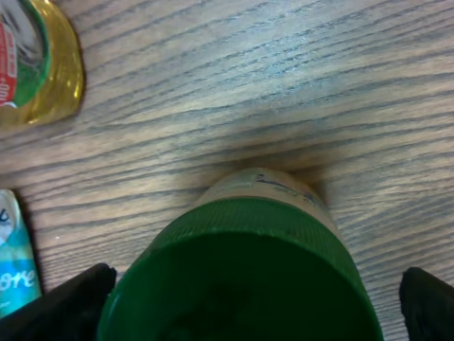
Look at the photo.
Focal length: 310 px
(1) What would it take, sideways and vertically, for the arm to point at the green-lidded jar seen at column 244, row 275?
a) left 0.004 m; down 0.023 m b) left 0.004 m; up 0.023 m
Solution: b)
